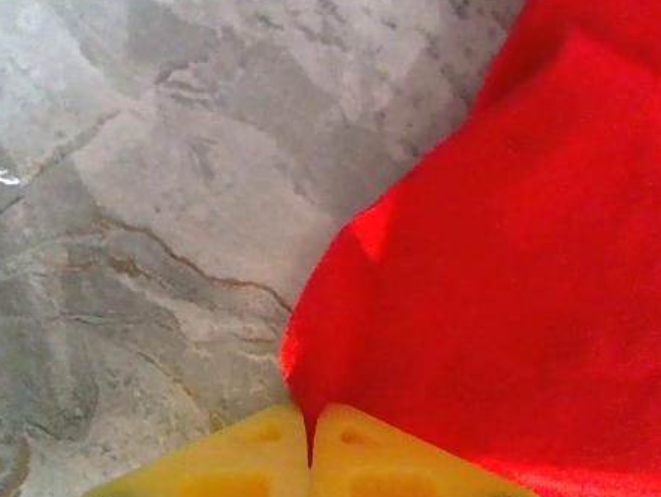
### the surface at column 392, row 488 vs the surface at column 441, row 407, which is further away
The surface at column 441, row 407.

### distance from camera to the surface at column 580, row 175? [centimeters]
8.6 cm.

### For this image, determine the depth of the surface at column 353, row 482. [centimeters]
7.1 cm.

### Please report the distance between the lens and the surface at column 287, row 373. [centimeters]
9.3 cm.

### distance camera the surface at column 175, row 47
[centimeters]
7.4 cm.

